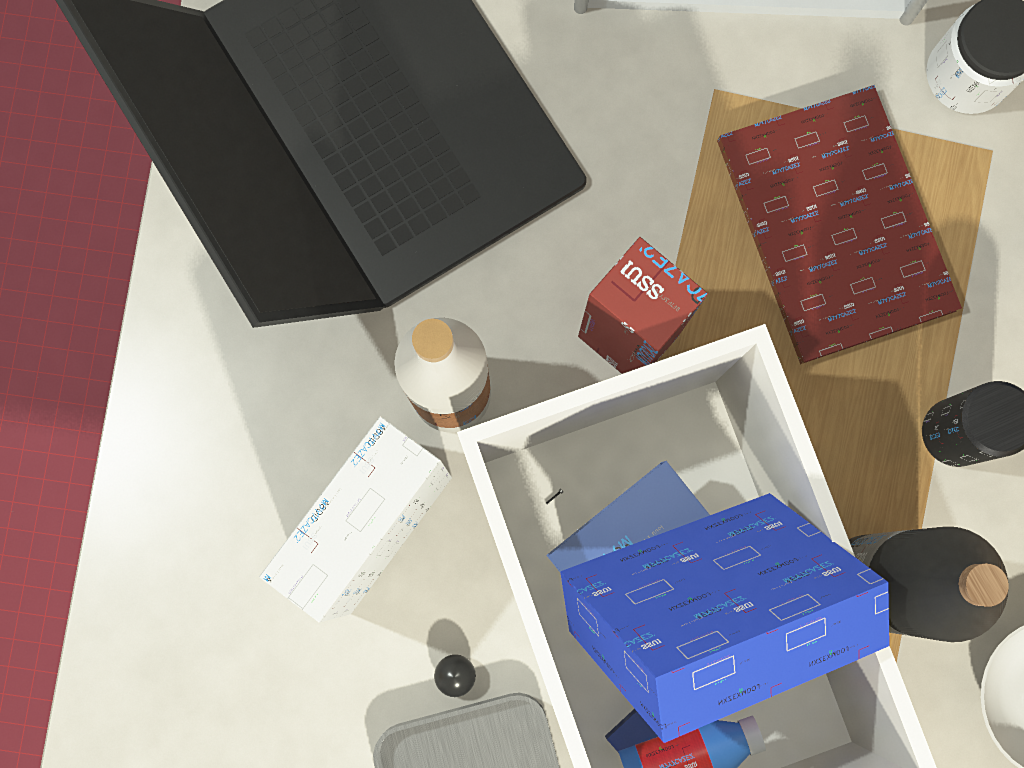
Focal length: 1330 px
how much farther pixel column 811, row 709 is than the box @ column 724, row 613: 0.26 m
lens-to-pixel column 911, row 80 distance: 1.31 m
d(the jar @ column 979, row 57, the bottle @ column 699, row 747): 0.67 m
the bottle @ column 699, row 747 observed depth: 1.08 m
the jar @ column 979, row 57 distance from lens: 1.21 m
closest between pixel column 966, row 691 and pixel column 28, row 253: pixel column 966, row 691
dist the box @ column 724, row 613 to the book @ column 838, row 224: 0.47 m
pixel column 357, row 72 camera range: 1.30 m
